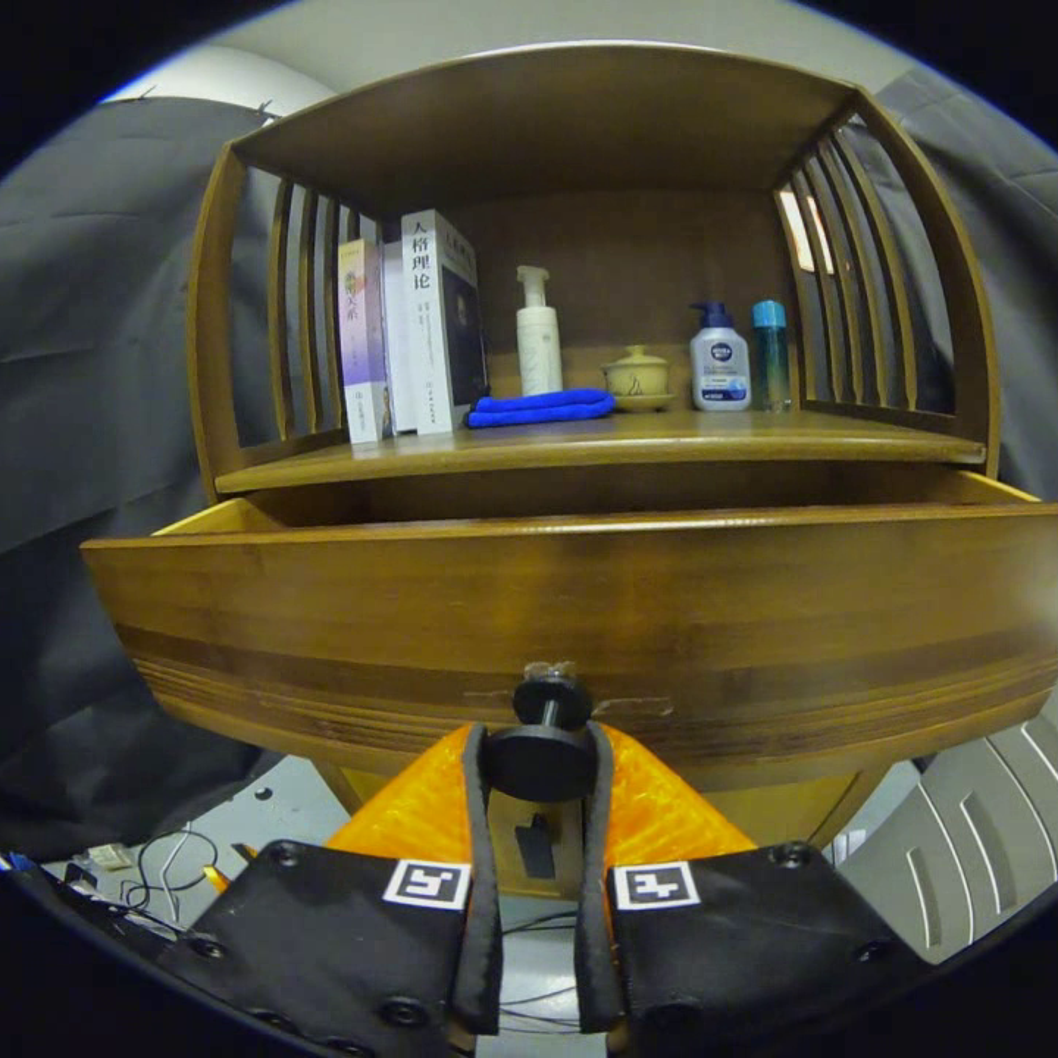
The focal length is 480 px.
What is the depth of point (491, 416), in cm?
41.7
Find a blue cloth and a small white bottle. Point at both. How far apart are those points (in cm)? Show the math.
Blue cloth: pixel (562, 406), depth ≈ 42.1 cm
Small white bottle: pixel (535, 321), depth ≈ 44.1 cm
Gap across the image ≈ 12.0 cm
Depth gap = 44.1 − 42.1 = 2.0 cm
Distance = √(gap across the image² + depth gap²) = √(12.0² + 2.0²) = 12.2 cm
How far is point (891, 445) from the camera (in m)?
0.223
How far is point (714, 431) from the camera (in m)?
0.277
